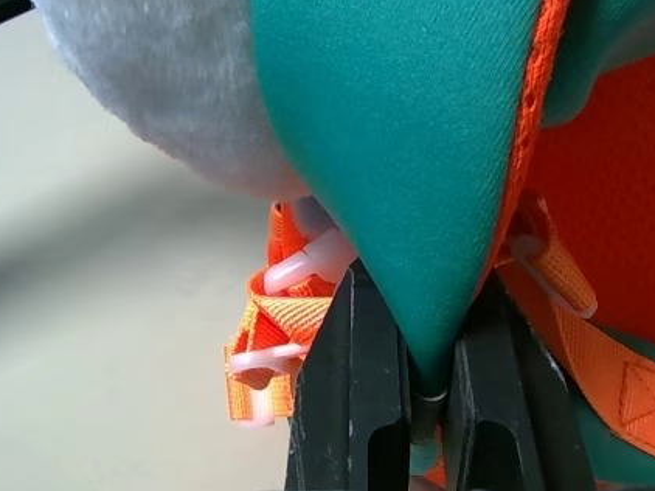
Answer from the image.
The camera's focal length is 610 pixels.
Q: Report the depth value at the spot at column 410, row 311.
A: Roughly 9.0 cm.
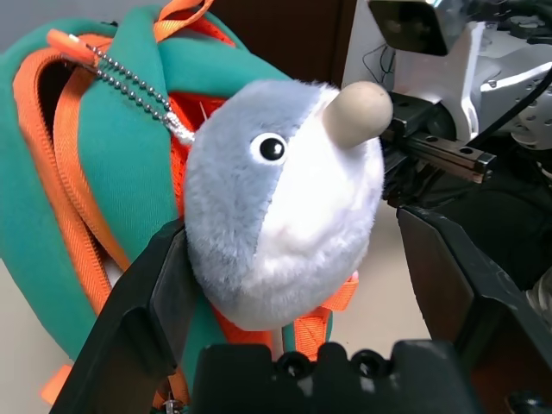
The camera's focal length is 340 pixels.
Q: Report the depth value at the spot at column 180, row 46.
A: Roughly 14.2 cm.
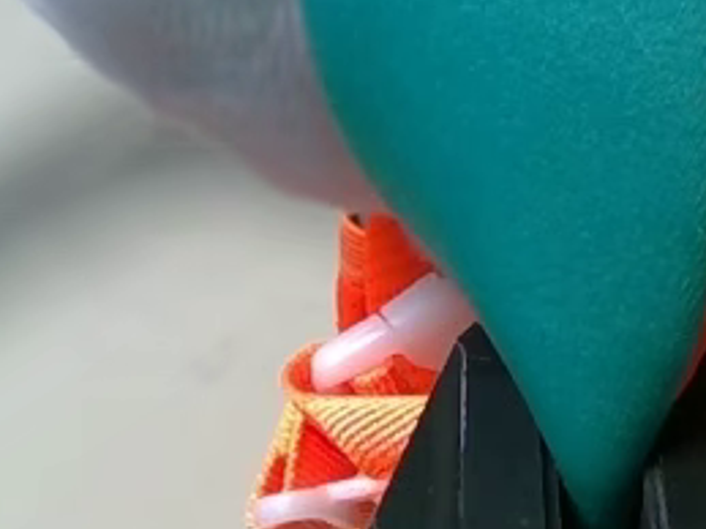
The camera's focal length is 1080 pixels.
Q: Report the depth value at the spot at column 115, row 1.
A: Roughly 10.4 cm.
